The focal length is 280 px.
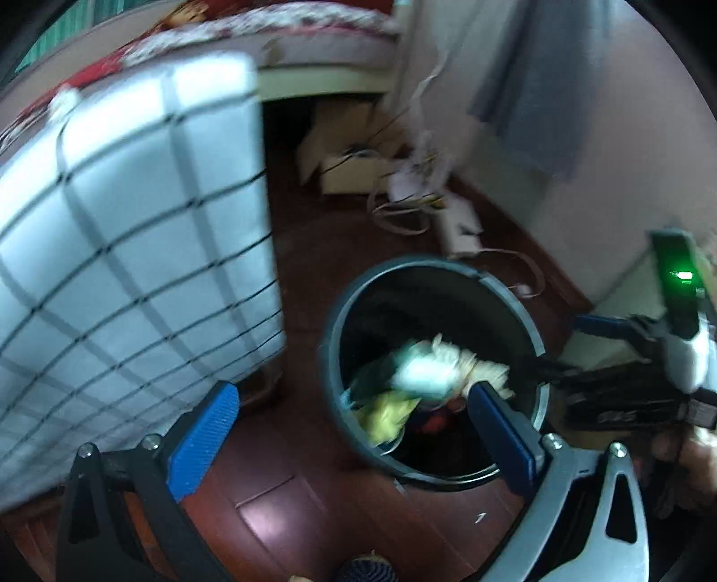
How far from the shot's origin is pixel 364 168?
0.667m

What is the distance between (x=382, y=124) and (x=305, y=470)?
92.6 centimetres

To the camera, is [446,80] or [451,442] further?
[446,80]

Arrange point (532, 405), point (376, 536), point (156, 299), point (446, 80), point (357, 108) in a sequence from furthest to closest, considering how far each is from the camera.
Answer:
point (357, 108) → point (446, 80) → point (376, 536) → point (532, 405) → point (156, 299)

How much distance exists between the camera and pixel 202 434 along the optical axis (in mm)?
76

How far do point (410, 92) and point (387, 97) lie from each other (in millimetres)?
84

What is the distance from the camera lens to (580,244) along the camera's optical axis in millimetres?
522

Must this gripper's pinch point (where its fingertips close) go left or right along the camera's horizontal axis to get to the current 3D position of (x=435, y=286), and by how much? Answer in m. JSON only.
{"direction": "right", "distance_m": 0.102}

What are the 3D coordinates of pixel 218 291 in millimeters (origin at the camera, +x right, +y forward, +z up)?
(-73, 140, 7)

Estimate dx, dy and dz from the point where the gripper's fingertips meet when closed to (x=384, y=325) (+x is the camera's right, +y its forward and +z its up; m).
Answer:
(0.047, 0.238, 0.008)

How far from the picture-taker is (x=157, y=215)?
0.085m

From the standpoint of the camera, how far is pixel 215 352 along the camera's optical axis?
182 millimetres

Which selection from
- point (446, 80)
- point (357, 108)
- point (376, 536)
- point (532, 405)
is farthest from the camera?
point (357, 108)

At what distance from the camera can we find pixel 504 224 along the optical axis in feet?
2.289

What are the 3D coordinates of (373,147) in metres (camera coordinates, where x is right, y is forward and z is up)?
(0.078, 0.783, 0.511)

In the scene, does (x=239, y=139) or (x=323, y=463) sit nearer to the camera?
(x=239, y=139)

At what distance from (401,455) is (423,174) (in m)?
0.775

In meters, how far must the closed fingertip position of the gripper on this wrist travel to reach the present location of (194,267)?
0.093

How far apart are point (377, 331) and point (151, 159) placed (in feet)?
1.105

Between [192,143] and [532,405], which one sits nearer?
[192,143]

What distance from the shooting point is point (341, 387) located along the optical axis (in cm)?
20.9

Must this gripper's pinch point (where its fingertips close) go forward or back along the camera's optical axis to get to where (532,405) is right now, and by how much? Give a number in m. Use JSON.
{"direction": "forward", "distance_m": 0.088}

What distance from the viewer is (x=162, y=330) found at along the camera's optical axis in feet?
0.433

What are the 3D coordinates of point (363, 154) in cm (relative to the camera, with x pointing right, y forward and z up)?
(3.8, 67.8, 41.8)

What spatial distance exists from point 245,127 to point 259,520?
464 millimetres

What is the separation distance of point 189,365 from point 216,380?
0.166 ft

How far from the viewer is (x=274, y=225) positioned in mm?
638
